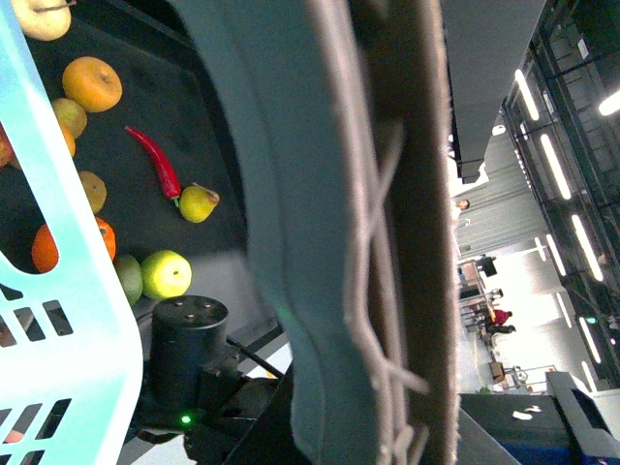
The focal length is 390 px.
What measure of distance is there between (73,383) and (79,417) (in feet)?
0.085

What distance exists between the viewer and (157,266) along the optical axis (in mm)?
587

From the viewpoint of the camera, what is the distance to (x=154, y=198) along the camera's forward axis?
2.288 feet

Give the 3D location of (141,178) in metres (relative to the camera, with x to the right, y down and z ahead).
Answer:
(-0.299, -0.103, 0.687)

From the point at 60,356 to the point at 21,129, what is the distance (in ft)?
0.420

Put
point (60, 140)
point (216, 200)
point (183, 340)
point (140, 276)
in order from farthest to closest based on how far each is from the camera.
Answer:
point (216, 200)
point (140, 276)
point (183, 340)
point (60, 140)

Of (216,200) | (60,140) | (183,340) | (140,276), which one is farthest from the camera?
(216,200)

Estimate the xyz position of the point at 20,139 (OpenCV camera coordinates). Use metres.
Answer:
(-0.138, -0.047, 0.183)

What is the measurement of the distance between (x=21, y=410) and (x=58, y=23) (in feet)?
1.856

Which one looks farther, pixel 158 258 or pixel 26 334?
pixel 158 258

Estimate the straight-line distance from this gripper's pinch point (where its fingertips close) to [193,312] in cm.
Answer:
25.2

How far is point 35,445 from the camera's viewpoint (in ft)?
0.643

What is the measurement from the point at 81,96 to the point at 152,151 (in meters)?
0.154

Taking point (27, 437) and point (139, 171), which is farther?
point (139, 171)

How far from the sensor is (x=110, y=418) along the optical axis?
0.198 metres

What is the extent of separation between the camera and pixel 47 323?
0.217 m

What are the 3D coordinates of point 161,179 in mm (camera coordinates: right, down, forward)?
(-274, -106, 714)

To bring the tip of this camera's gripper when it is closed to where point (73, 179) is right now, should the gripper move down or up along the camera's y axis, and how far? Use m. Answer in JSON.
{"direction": "up", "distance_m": 0.050}

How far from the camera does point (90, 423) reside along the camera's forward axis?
0.196 meters

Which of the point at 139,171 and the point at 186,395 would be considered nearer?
the point at 186,395

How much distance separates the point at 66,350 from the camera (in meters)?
0.220

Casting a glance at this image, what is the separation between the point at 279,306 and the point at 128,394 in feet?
0.624

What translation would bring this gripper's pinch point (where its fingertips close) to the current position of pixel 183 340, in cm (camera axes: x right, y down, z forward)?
(-10.7, 6.0, 19.9)

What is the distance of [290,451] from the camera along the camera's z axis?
0.069 m

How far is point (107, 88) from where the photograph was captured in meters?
0.589

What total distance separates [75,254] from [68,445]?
0.095m
